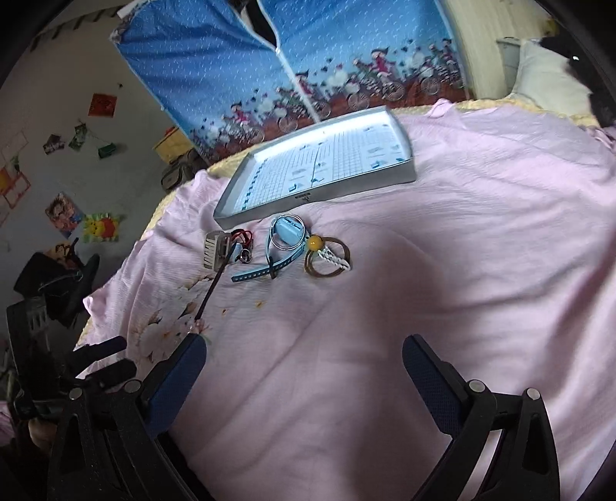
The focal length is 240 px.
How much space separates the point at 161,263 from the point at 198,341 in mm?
398

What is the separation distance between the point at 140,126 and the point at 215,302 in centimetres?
278.3

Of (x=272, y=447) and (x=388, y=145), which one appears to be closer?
(x=272, y=447)

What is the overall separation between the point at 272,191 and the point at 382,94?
2.747ft

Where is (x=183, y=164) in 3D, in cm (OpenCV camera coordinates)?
(-78.4, -67.5, 128.7)

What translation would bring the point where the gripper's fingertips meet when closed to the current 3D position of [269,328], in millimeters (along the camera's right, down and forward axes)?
(-34, 20, 88)

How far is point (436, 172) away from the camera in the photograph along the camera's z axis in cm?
27.0

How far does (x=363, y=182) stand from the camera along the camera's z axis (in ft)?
0.981

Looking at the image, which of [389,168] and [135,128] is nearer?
[389,168]

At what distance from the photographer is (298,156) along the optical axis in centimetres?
45.9

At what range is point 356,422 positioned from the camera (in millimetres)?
142

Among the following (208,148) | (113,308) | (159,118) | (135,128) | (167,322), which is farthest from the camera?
(159,118)

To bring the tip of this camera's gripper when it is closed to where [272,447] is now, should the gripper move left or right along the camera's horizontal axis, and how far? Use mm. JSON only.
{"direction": "left", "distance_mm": 27}

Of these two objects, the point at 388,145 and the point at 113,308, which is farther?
the point at 113,308

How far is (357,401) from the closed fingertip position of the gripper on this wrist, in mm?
76

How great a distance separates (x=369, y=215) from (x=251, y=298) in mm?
171

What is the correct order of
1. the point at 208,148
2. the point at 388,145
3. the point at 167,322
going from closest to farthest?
the point at 167,322
the point at 388,145
the point at 208,148

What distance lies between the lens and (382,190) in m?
0.296

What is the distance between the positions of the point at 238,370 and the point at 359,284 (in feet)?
0.462

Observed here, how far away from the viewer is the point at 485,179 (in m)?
0.219

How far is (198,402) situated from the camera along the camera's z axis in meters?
0.201

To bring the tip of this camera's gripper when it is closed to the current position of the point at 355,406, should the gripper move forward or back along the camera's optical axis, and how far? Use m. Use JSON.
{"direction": "forward", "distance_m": 0.022}

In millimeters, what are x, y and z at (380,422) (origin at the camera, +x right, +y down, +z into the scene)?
(54, 108, 135)

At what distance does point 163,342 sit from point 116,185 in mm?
2324

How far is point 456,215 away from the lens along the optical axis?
21.8 cm

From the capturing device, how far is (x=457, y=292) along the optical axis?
168 millimetres

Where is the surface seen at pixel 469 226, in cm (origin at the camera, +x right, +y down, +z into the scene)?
(17.4, -4.5, 20.2)
